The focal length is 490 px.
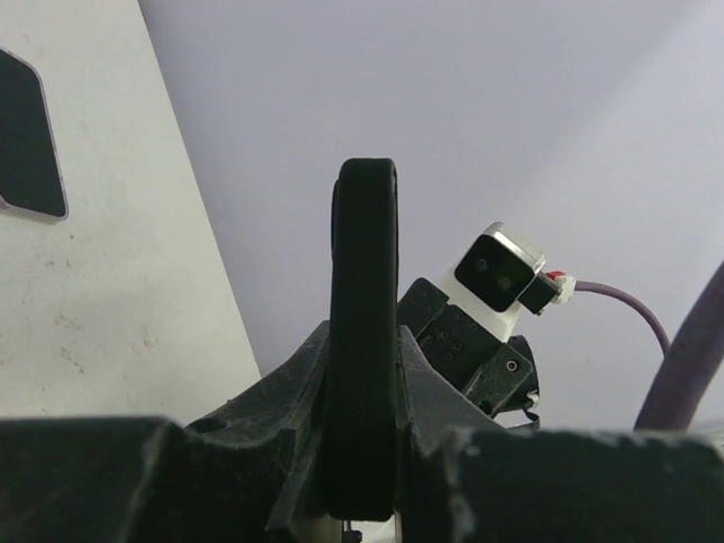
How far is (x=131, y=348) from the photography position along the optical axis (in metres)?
0.501

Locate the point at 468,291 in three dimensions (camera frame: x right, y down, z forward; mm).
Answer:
(69, 13, 311)

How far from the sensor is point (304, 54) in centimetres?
77.4

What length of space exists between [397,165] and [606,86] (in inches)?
13.81

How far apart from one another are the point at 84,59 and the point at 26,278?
0.964 ft

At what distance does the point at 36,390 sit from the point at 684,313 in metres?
0.887

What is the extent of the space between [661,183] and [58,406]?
85.2cm

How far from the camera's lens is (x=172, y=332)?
57.9 centimetres

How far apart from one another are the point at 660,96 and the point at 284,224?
0.632 meters

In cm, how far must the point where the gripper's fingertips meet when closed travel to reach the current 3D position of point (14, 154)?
40.1

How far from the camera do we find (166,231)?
632 millimetres

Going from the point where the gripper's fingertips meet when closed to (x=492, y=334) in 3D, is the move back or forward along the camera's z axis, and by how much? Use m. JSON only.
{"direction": "forward", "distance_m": 0.154}

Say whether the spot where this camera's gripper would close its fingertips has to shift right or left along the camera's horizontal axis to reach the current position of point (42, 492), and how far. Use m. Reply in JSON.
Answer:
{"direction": "left", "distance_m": 0.022}

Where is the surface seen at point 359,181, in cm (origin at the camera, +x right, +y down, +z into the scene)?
(0.0, -1.9, 10.2)

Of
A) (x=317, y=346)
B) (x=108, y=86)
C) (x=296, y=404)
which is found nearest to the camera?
(x=296, y=404)

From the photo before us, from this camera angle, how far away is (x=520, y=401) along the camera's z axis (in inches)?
13.75

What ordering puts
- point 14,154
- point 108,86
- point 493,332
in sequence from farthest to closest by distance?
1. point 108,86
2. point 14,154
3. point 493,332

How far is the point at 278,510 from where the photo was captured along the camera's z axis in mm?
62

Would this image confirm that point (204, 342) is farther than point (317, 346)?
Yes

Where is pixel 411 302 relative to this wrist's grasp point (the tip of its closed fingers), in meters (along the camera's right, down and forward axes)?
(0.027, 0.000, 0.139)

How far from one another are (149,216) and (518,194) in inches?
21.30

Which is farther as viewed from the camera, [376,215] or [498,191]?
[498,191]

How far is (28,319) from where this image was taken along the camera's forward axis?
1.275 ft

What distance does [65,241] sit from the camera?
1.476ft

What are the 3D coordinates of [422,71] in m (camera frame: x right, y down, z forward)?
(0.095, -0.311, 0.763)

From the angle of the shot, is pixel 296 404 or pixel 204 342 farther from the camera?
pixel 204 342

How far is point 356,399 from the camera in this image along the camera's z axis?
0.085 m
